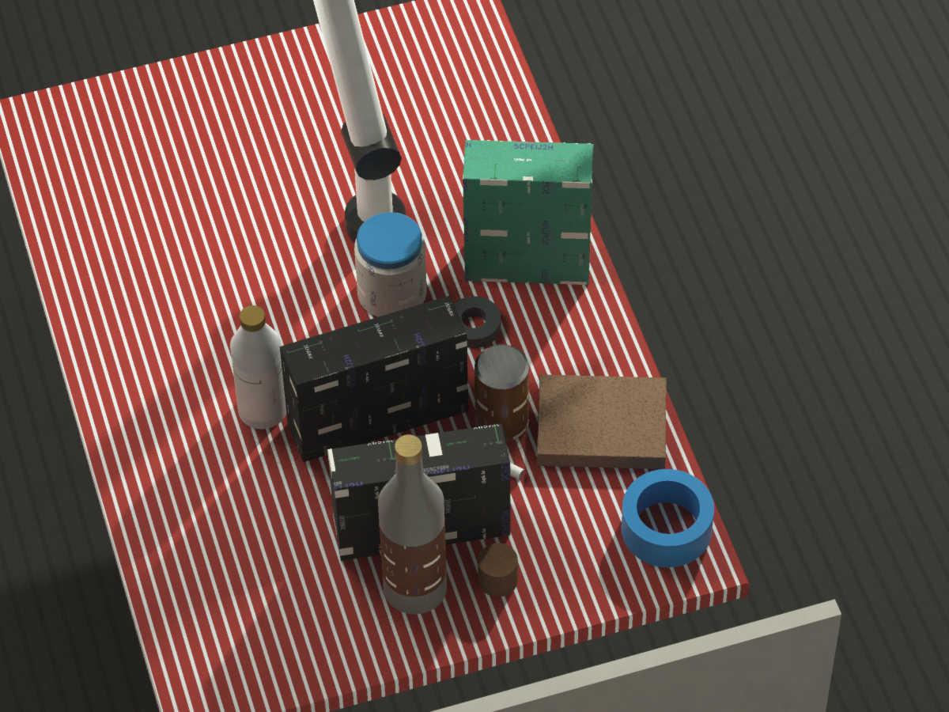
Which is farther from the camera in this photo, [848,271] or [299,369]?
[848,271]

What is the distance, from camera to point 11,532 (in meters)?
4.682

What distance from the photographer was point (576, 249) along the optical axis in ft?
12.953

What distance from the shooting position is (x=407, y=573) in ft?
11.975

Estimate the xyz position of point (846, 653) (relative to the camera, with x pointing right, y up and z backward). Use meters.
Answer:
(0.540, -0.431, -4.547)

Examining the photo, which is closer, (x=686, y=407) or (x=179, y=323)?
(x=179, y=323)

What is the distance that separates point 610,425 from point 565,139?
4.395 feet

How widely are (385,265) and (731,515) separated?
1004 millimetres

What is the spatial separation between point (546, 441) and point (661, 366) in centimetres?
103.5

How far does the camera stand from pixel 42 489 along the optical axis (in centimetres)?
472.7

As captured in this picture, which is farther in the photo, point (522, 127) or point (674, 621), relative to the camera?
point (674, 621)

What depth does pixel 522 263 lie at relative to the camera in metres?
3.978

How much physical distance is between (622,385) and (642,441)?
0.282 ft

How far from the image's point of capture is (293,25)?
5266 millimetres

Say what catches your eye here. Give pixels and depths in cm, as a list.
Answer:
- bottle [412, 534]: 358.1 cm

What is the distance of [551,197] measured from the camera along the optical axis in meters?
3.865

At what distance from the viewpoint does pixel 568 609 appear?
12.225 feet

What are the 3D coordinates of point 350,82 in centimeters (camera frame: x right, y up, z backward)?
(-15.0, 33.0, -378.9)
